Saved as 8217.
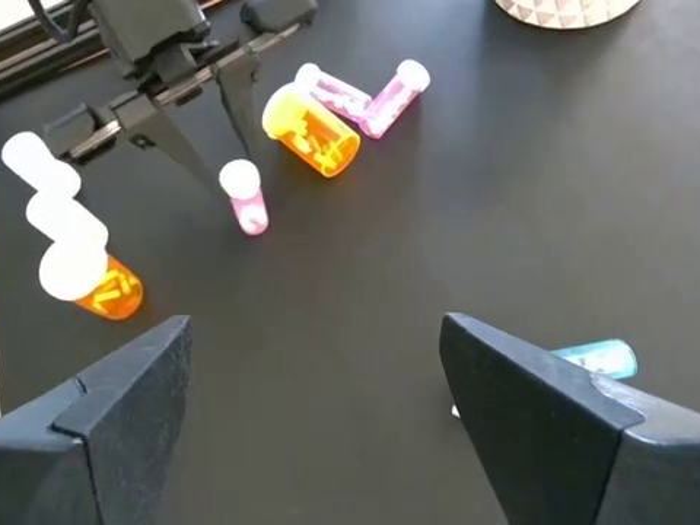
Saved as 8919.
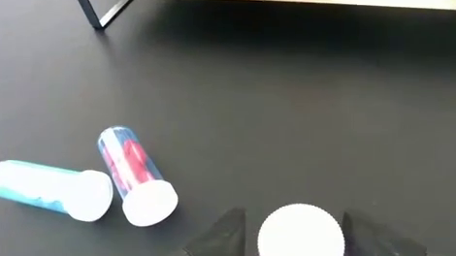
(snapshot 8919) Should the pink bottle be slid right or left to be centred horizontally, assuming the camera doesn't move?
left
